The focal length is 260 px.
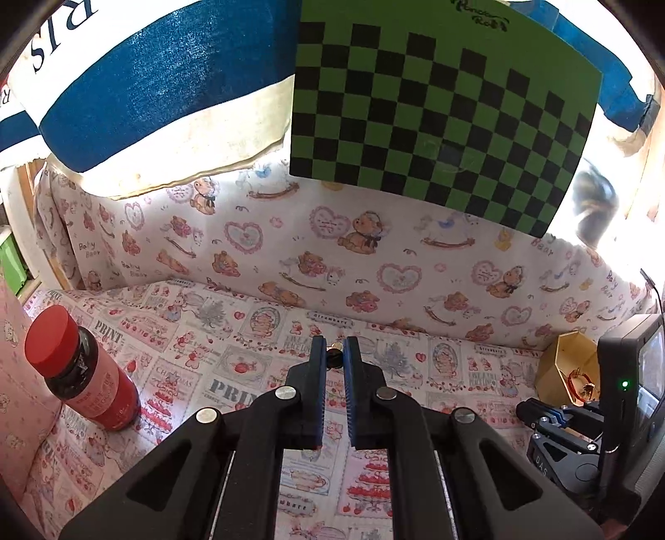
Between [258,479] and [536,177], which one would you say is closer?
[258,479]

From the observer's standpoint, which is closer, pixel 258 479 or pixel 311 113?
pixel 258 479

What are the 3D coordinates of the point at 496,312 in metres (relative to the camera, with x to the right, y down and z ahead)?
(0.158, 0.034, 0.205)

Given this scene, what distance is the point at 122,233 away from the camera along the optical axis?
0.214m

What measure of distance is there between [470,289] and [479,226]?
0.062 m

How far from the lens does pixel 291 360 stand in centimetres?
19.9

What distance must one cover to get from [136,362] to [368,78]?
0.271 meters

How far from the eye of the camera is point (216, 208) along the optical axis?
0.186m

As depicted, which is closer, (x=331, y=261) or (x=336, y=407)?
(x=336, y=407)

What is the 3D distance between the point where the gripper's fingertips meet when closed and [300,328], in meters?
0.099

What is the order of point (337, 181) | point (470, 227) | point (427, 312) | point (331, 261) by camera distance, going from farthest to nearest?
1. point (427, 312)
2. point (331, 261)
3. point (470, 227)
4. point (337, 181)

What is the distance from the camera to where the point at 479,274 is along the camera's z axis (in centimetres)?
18.3

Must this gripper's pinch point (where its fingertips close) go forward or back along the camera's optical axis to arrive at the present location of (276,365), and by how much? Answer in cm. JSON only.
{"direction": "forward", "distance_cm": 6.4}

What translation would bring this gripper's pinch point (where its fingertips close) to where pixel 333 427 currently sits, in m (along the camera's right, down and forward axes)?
(0.002, 0.074, 0.031)

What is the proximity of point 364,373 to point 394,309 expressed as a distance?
0.145m

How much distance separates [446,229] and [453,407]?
0.149 metres

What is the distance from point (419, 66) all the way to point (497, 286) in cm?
17.9

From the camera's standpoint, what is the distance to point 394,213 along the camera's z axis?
6.51 inches

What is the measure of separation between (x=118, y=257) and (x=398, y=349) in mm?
343

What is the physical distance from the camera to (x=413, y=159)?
0.119m

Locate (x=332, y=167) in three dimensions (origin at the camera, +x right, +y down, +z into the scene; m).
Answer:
(0.001, -0.061, 0.132)

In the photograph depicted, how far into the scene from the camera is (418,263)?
0.189 metres

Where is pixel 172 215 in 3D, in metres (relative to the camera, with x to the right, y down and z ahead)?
(-0.147, -0.057, 0.198)

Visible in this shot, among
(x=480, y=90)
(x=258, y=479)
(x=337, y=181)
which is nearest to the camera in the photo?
(x=258, y=479)

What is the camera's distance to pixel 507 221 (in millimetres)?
129

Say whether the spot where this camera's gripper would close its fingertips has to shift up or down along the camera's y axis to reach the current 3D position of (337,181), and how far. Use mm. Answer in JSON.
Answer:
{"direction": "up", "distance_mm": 89}

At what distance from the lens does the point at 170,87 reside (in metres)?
0.084
